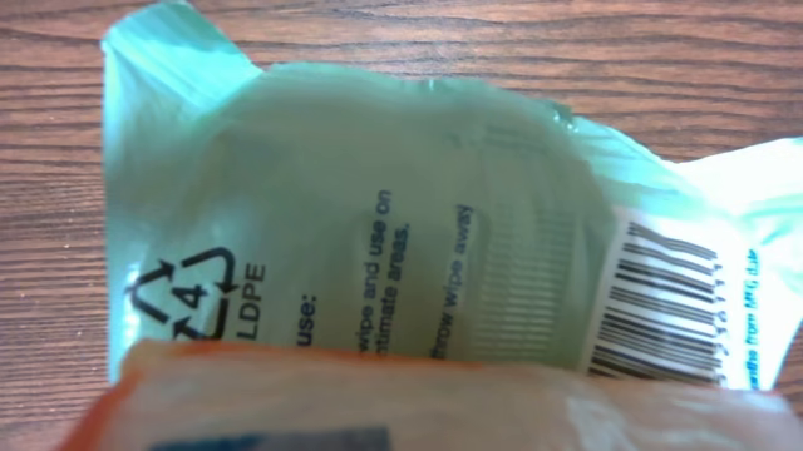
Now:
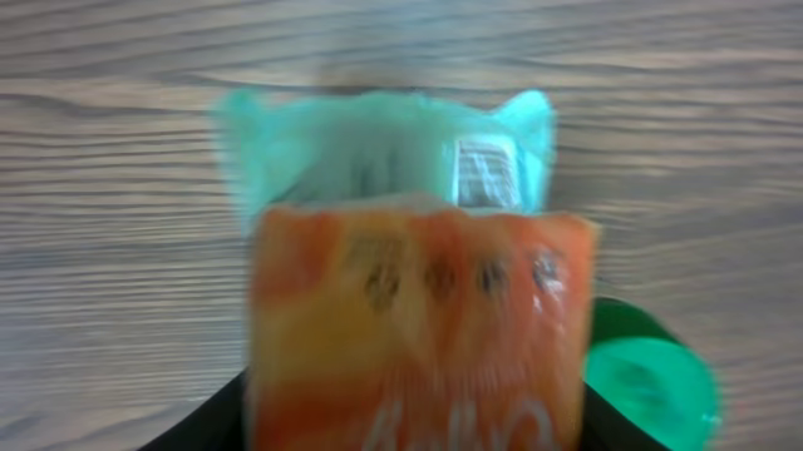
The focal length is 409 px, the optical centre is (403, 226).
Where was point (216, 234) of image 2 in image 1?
[18, 210]
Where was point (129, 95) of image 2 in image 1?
out of view
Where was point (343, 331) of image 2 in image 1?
out of view
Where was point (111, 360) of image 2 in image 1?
out of view
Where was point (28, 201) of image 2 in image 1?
out of view
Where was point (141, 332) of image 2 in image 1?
out of view
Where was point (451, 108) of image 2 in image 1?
[281, 64]
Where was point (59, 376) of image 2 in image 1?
out of view
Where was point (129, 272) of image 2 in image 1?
out of view
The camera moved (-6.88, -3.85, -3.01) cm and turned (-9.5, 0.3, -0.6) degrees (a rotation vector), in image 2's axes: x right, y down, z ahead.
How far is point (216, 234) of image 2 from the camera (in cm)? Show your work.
Same point in image 1: (18, 210)
Lens distortion: small
With the camera's turn undone = (18, 210) rotated by (9.5, -0.3, 0.6) degrees = (6, 137)
Shift in x = 6 - 216 = -210 px
Pixels from centre = 6 - 403 = -397 px
Depth = (focal length * move right - pixels from centre * move ahead) / shift = (409 * (-6.88) - (-397) * (-3.01)) / (-210) = (-2813.92 - 1194.97) / (-210) = -4008.89 / (-210) = 19.1 cm
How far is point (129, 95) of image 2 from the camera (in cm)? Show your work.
Same point in image 1: out of view, so can't triangulate
Depth: about 16.8 cm
